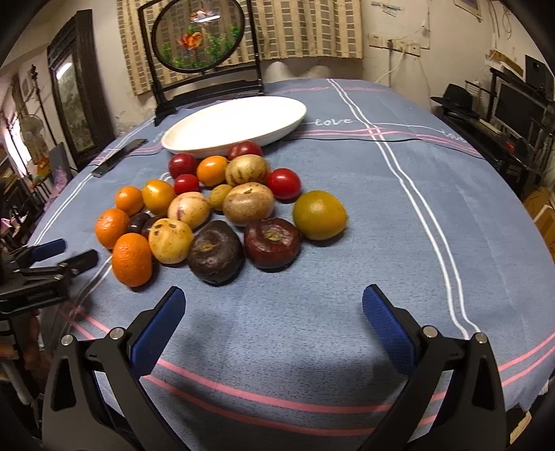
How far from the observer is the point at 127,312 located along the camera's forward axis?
131mm

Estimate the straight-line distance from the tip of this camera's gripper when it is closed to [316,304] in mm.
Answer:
29

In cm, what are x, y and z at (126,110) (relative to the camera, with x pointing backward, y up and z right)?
(-115.4, 89.0, -113.9)

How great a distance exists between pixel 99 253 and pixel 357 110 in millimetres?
483

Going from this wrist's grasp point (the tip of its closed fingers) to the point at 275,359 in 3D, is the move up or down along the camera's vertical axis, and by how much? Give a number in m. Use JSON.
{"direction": "down", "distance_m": 0.039}

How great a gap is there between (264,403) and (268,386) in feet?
0.036

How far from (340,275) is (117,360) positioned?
13.6cm

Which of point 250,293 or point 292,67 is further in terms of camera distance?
point 292,67

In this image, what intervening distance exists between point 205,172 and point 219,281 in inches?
5.27

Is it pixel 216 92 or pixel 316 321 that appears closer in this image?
pixel 316 321

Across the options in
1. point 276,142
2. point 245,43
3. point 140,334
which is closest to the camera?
point 140,334

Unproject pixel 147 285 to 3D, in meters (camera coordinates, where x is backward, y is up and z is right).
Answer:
(-0.150, -0.049, -0.106)

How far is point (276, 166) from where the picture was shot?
0.247 metres

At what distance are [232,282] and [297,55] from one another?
3.843 ft

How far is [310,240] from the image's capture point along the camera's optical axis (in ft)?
0.541

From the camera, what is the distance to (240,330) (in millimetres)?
120

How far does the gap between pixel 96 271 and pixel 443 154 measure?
18.24 inches

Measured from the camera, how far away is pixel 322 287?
0.136 metres

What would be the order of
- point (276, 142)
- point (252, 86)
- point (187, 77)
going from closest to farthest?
point (276, 142)
point (252, 86)
point (187, 77)

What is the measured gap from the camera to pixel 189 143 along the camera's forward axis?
0.344 meters

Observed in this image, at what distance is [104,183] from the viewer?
315 mm

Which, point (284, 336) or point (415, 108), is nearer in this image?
point (284, 336)

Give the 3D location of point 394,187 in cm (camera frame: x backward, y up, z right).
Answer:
(-19.5, 4.0, 12.5)

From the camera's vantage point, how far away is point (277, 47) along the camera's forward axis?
0.842 m

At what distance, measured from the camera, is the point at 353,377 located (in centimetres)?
8.9

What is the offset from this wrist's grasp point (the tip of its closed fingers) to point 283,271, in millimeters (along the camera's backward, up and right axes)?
(-19, 5, 5)

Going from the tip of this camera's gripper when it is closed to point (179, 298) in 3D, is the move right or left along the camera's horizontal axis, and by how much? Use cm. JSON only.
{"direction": "left", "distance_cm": 5.2}
